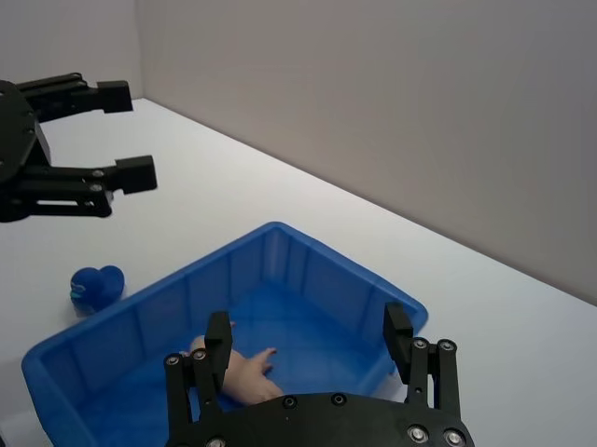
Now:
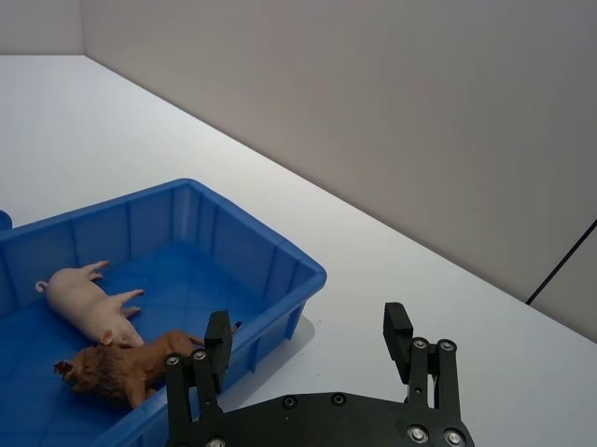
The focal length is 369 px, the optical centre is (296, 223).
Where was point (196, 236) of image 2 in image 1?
[285, 275]
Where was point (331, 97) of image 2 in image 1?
[395, 123]
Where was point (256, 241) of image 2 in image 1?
[351, 281]
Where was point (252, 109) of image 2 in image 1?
[313, 139]
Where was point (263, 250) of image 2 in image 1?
[359, 289]
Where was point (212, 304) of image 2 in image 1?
[310, 344]
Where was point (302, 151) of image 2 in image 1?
[367, 176]
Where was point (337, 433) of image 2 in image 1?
on the gripper
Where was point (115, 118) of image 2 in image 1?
[184, 159]
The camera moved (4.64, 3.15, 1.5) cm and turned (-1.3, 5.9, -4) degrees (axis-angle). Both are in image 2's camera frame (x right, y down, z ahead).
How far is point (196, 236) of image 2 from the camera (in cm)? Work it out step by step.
Match in image 1: (285, 275)
Lens distortion: small
Corrected for the turn = (285, 275) rotated by (1.3, -5.9, 4) degrees = (243, 265)
Parallax in x = 243 − 196 = 47 px
Pixels from centre = 243 − 296 = -53 px
Depth = (focal length × move right − pixels from centre × move ahead) / parallax = (369 × 4.64 − (-53) × 1.5) / 47 = (1712.16 − (-79.5)) / 47 = 1791.66 / 47 = 38.1 cm
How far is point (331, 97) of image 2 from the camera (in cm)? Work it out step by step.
Match in image 1: (395, 123)
Lens distortion: small
Corrected for the turn = (395, 123) rotated by (1.3, -5.9, 4) degrees = (363, 122)
Parallax in x = 363 − 331 = 32 px
Pixels from centre = 363 − 296 = 67 px
Depth = (focal length × move right − pixels from centre × move ahead) / parallax = (369 × 4.64 − 67 × 1.5) / 32 = (1712.16 − 100.5) / 32 = 1611.66 / 32 = 50.4 cm
